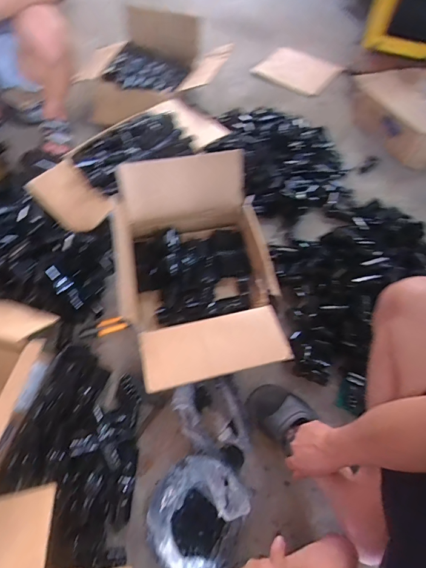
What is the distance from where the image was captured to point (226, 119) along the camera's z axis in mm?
1258

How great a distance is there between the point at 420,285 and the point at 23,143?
1.259m

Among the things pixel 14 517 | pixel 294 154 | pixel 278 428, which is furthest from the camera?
pixel 294 154

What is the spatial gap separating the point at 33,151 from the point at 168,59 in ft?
2.196

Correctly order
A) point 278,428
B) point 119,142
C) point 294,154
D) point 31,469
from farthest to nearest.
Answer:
point 294,154 > point 119,142 > point 278,428 > point 31,469

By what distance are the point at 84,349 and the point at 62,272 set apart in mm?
197

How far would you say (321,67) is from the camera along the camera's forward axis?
1.434 meters

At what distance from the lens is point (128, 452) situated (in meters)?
0.765

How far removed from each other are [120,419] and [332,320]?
21.49 inches

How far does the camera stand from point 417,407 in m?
0.470

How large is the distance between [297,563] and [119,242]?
69.2 centimetres

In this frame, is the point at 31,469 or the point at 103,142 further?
the point at 103,142

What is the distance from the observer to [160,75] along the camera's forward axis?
1257mm

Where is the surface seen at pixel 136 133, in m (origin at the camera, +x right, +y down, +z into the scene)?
(-0.228, -0.449, 1.001)

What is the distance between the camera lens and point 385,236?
96.4 centimetres

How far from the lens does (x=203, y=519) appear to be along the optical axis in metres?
0.704

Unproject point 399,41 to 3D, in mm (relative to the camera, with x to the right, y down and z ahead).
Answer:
(797, -1039, 1462)

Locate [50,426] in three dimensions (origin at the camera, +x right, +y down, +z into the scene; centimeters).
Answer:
(-34.4, 29.9, 73.2)

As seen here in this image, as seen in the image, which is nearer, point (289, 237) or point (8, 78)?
point (289, 237)

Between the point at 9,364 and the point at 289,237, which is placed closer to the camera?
the point at 9,364

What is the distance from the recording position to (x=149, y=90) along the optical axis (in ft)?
3.777

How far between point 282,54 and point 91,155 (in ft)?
3.363

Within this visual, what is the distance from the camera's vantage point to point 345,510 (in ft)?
2.122
